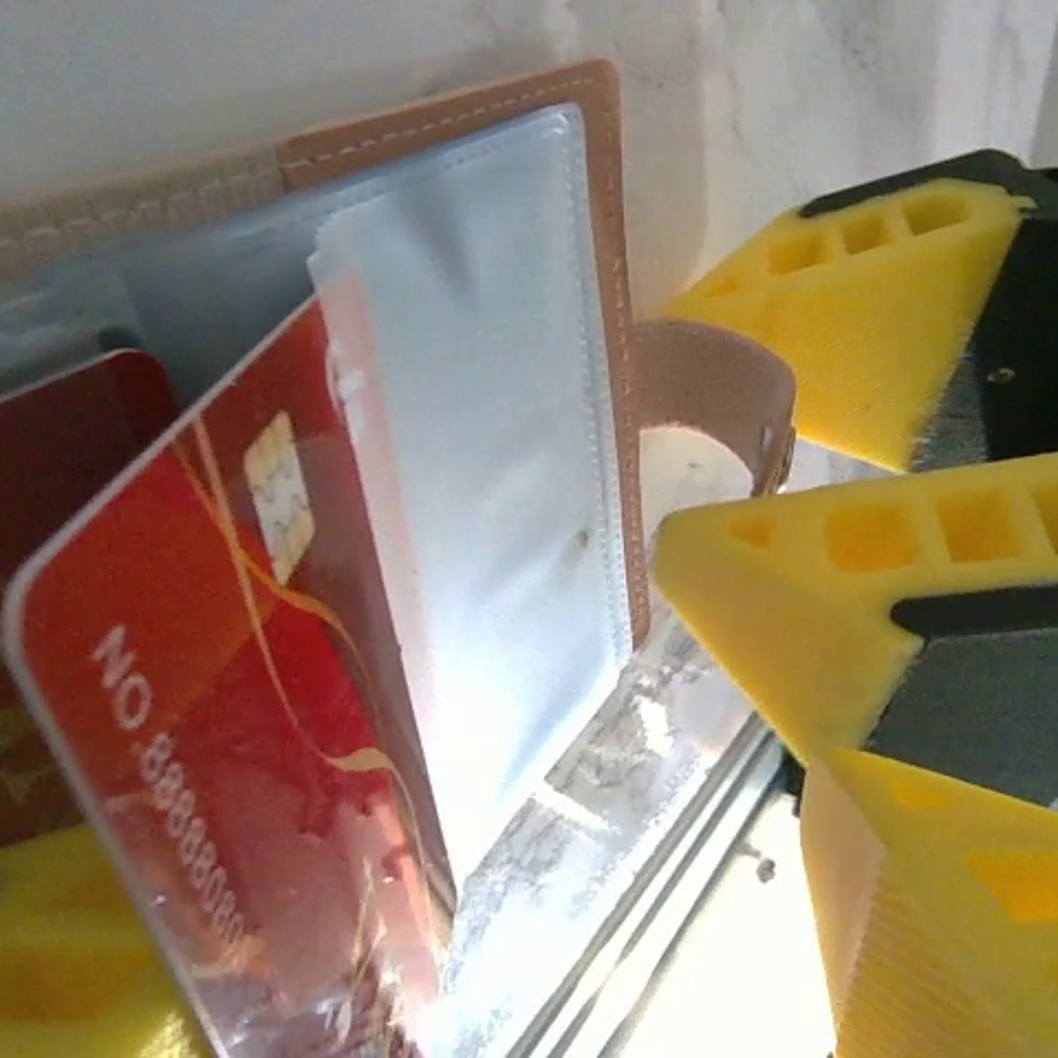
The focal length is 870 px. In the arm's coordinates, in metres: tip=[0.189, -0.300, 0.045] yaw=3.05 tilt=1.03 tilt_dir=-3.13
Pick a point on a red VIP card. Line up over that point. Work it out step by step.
Red VIP card: pixel (203, 644)
Spot straight below the gripper: (355, 688)
Gap right in the picture ≈ -0.035 m
Gap up in the picture ≈ 0.035 m
Picture right, in the arm's axes = (cos(yaw), sin(yaw)) = (cos(3.05), sin(3.05)) = (-0.996, 0.091)
Picture up, in the arm's axes = (-sin(yaw), cos(yaw)) = (-0.091, -0.996)
Move = gap right × picture right + gap up × picture up = -0.035 × (-0.996, 0.091) + 0.035 × (-0.091, -0.996) = (0.032, -0.038) m
Goal = tip + move = (0.189, -0.300) + (0.032, -0.038) = (0.221, -0.338) m
Length of the move = √(0.032² + (-0.038)²) = 0.050 m
Lined up before the move (within 0.02 m)? 0.050 ≥ 0.02, so no
